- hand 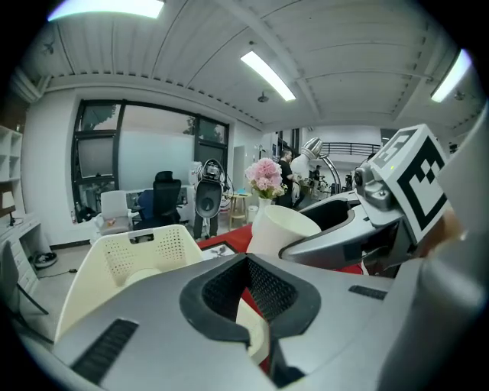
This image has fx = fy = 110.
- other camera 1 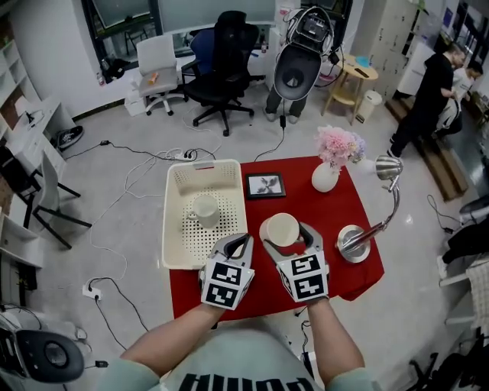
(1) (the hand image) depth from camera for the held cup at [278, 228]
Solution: 0.116 meters.
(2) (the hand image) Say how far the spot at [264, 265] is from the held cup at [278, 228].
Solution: 0.049 meters.
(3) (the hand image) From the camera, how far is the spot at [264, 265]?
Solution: 0.075 meters.
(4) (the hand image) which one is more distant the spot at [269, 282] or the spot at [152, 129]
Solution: The spot at [152, 129].
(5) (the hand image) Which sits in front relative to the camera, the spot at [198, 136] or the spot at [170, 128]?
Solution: The spot at [170, 128].
